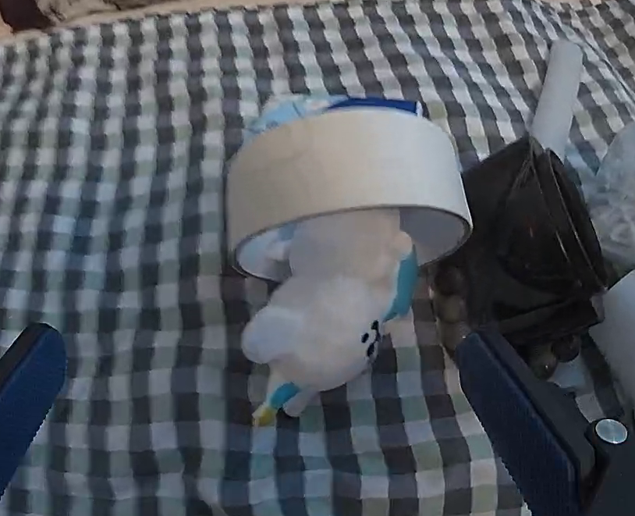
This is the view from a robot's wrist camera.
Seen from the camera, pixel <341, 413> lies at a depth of 167 millimeters.
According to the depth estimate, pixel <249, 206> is 136 millimeters from the camera.
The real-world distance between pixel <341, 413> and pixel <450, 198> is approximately 84 millimeters.
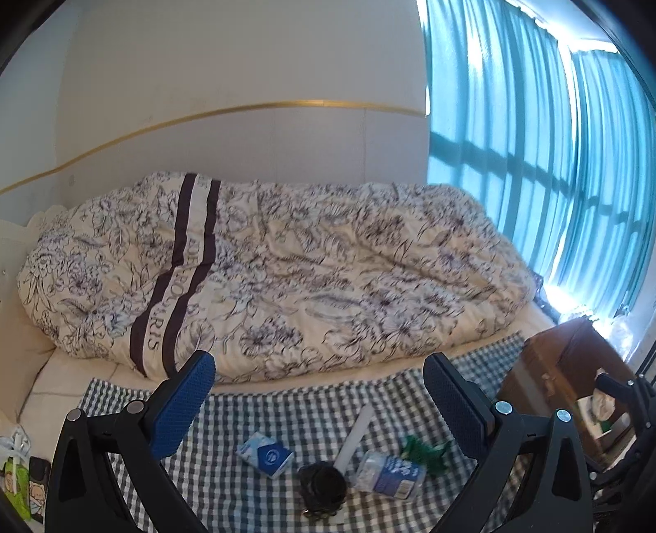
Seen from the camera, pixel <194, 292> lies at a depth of 547 millimeters.
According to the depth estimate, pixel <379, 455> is 264 millimeters from the camera.
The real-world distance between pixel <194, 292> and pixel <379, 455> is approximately 518 millimeters.
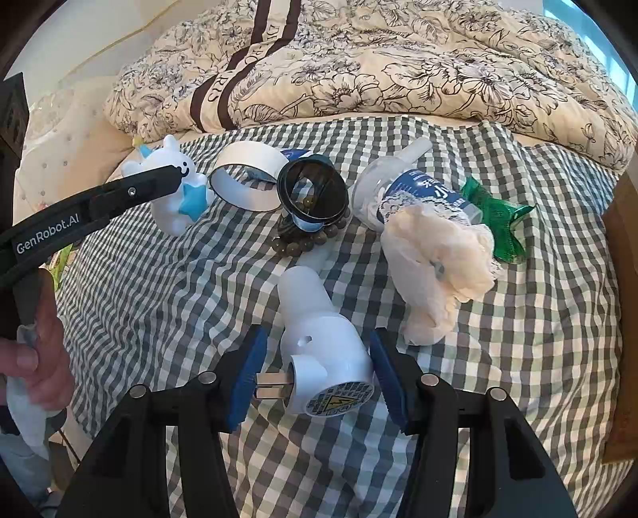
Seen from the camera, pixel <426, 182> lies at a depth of 150 millimeters.
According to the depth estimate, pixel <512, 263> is 148 millimeters from the camera.
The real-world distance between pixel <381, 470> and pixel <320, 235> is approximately 176 millimeters.
